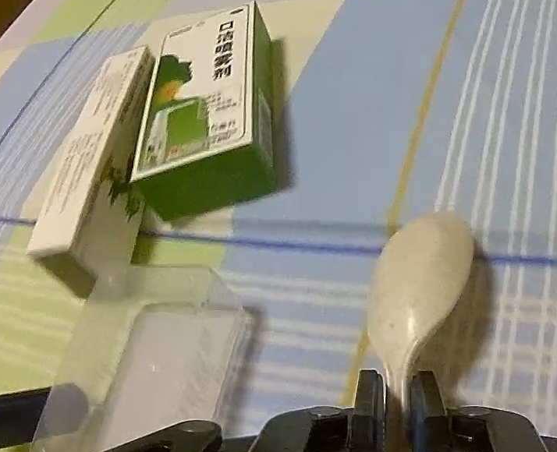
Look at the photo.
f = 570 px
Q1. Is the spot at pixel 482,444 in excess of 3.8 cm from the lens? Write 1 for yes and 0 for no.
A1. 1

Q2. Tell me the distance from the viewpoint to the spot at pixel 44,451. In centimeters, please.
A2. That's 18.2 cm.

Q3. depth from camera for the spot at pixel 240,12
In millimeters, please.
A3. Looks like 296 mm.

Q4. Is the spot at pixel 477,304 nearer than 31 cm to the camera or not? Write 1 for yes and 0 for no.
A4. 1

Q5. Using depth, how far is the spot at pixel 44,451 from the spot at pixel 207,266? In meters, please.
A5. Roughly 0.100 m.

